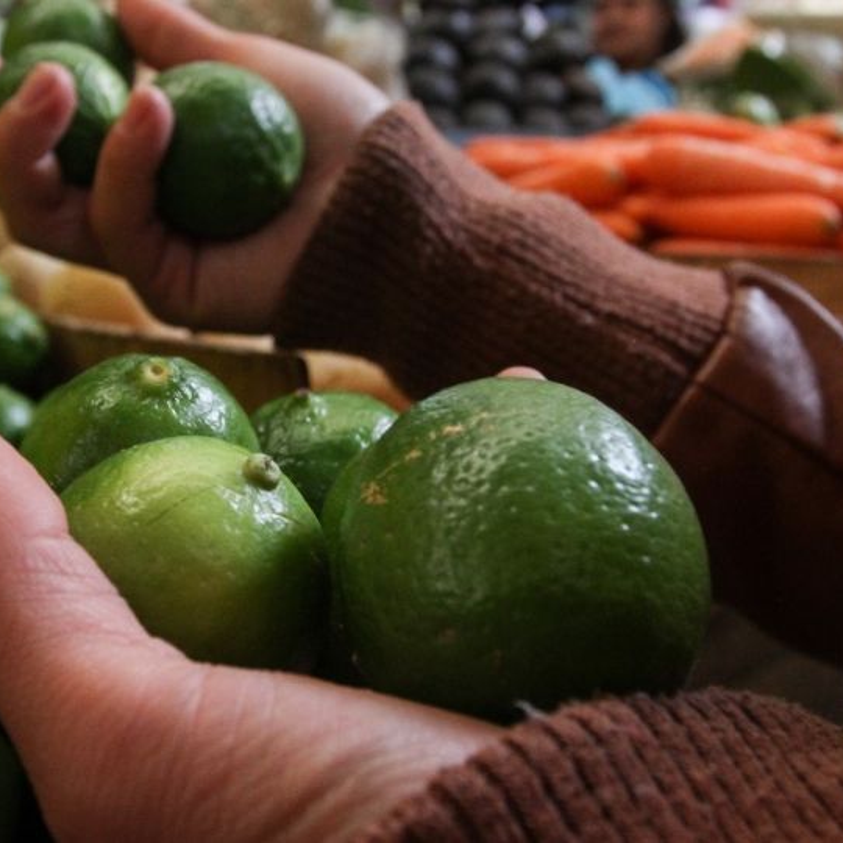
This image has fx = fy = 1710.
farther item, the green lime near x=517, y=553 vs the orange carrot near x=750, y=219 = the orange carrot
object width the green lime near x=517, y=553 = 6 centimetres
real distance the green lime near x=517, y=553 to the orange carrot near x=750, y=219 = 71 centimetres
